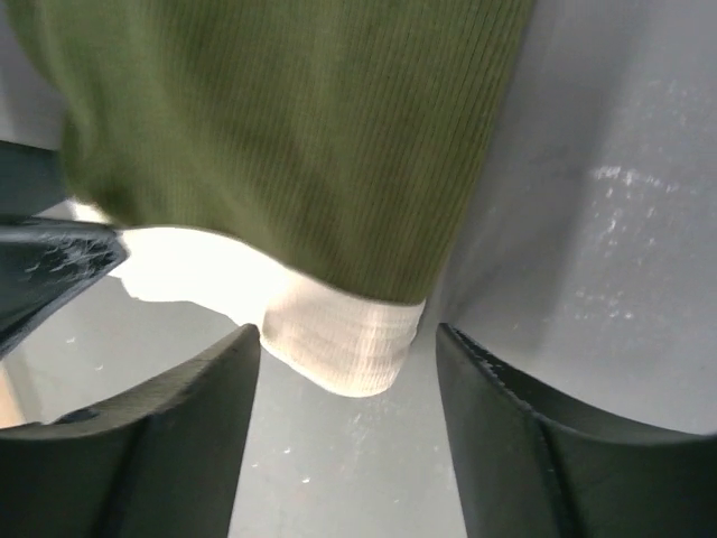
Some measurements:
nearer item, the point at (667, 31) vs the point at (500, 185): point at (667, 31)
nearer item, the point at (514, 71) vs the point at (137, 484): point at (137, 484)
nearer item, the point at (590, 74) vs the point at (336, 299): point at (590, 74)
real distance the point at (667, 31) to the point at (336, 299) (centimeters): 10
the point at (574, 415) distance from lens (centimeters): 8
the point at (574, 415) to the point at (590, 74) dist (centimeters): 8
